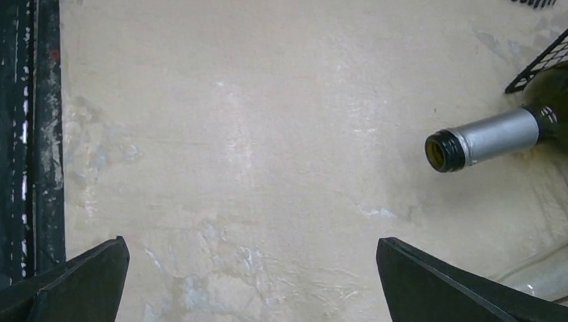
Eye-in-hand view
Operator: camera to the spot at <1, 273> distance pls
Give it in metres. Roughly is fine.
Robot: Depth: 0.29 m.
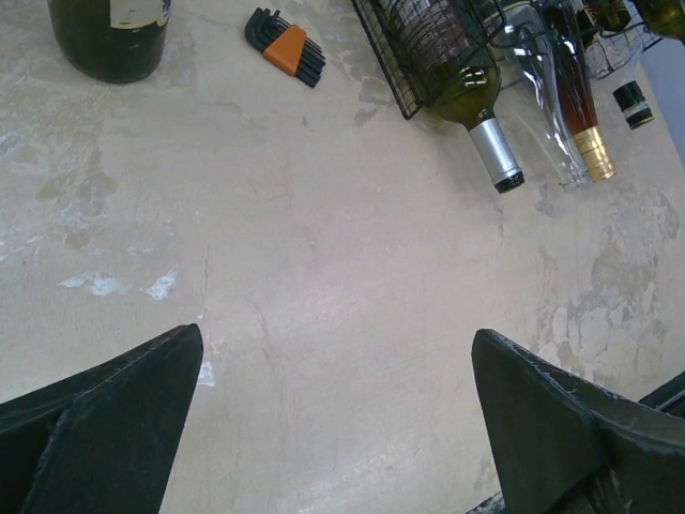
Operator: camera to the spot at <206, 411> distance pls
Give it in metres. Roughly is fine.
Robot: Depth: 0.32 m.
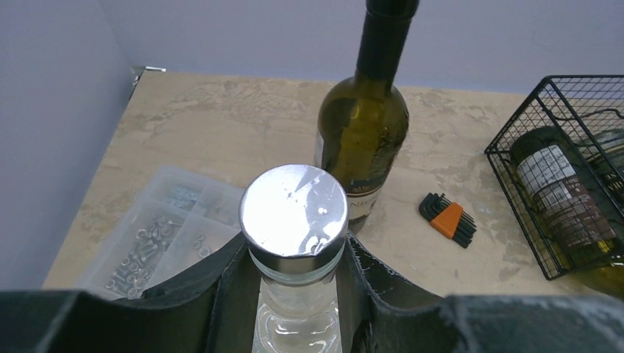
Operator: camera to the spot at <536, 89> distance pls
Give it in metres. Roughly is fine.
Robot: Depth: 0.38 m.
